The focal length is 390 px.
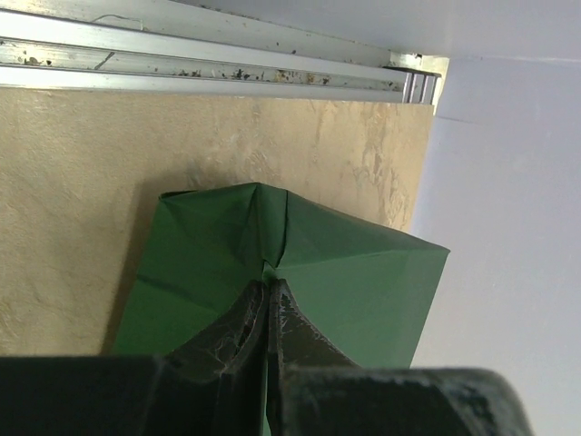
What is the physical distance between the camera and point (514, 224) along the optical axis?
411 millimetres

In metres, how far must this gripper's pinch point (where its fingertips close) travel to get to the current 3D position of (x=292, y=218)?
0.044

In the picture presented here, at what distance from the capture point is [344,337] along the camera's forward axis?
0.649 ft

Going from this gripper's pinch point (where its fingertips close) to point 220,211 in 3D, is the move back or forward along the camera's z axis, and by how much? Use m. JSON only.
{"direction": "forward", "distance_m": 0.035}

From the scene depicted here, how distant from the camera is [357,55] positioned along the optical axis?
1.151 ft

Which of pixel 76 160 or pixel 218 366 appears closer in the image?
pixel 218 366

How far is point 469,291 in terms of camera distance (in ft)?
1.487

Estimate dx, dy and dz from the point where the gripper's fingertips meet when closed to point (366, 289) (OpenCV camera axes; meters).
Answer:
(0.046, 0.011, 0.052)

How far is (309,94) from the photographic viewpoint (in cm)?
28.6

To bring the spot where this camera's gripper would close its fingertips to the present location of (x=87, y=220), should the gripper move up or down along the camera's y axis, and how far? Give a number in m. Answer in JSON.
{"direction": "up", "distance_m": 0.024}

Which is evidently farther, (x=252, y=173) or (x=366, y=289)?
(x=252, y=173)

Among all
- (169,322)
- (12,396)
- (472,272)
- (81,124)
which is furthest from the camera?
(472,272)

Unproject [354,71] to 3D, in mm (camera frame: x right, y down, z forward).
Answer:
(53, -122, 327)

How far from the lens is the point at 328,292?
17.9 centimetres

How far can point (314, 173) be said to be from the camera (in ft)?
0.934

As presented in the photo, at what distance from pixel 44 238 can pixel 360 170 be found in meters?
0.244

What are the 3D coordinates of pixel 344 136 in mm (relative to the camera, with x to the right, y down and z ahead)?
(41, -62, 300)

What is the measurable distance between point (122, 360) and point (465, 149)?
0.457 meters

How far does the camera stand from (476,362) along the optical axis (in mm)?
463

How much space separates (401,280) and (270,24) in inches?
7.43

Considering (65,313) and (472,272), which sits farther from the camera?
(472,272)

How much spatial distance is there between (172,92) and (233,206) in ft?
0.237

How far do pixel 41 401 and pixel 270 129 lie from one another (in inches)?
8.60

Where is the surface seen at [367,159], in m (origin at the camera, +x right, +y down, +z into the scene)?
(0.066, -0.050, 0.338)

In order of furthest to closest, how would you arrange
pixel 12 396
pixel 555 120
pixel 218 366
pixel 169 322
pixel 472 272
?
pixel 472 272, pixel 555 120, pixel 169 322, pixel 218 366, pixel 12 396

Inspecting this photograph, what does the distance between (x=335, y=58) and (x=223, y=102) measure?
0.159 meters

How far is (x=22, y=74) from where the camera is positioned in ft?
0.511
